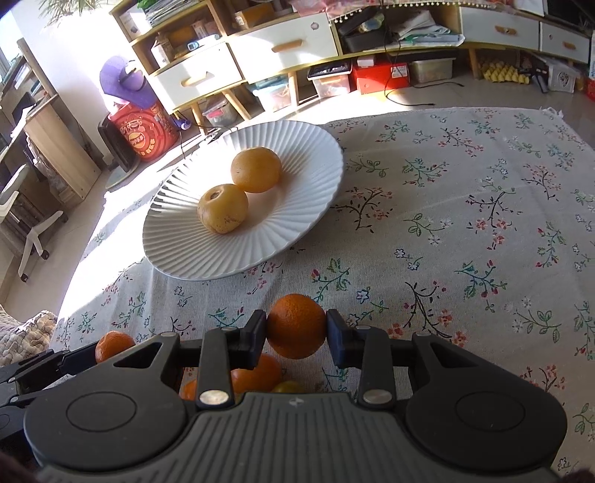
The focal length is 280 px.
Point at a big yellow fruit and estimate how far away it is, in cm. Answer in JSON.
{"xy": [224, 205], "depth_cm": 23.5}
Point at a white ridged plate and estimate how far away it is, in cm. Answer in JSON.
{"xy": [178, 245], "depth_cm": 24.2}
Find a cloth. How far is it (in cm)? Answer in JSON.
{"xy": [457, 227], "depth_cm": 19.4}
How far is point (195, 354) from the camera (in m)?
0.09
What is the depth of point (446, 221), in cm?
20.0
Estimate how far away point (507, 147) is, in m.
0.23
